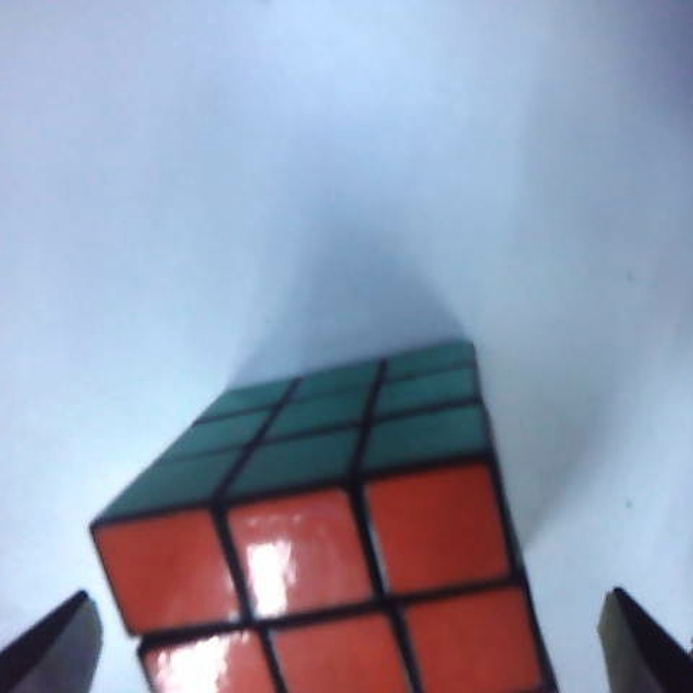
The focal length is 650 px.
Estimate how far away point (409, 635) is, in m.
0.094
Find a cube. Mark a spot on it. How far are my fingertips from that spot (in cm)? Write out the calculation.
Where the fingertips would meet: at (351, 600), depth ≈ 9.6 cm
Cube: at (315, 542), depth ≈ 9.1 cm
Forward = object depth − fingertip depth = 9.1 − 9.6 = -0.5 cm
Right of the fingertips ≈ -0.4 cm
Down from the fingertips ≈ -1.0 cm
Distance = √(forward² + right² + down²) = √((-0.5)² + (-0.4)² + (-1.0)²) = 1.2 cm
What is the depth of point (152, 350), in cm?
14.5
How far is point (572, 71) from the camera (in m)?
0.130
